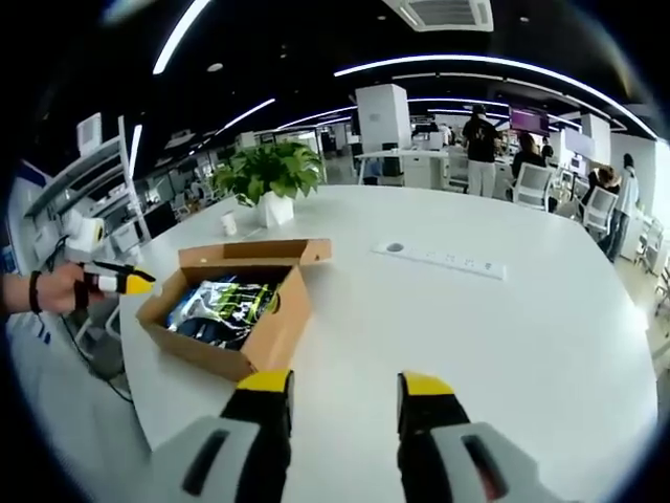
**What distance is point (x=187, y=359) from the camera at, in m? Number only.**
0.266

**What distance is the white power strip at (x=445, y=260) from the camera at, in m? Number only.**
0.416

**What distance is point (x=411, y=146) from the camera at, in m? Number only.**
4.513

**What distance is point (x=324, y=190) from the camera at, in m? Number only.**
1.103

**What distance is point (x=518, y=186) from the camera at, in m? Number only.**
1.645

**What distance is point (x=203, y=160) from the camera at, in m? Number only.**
4.536

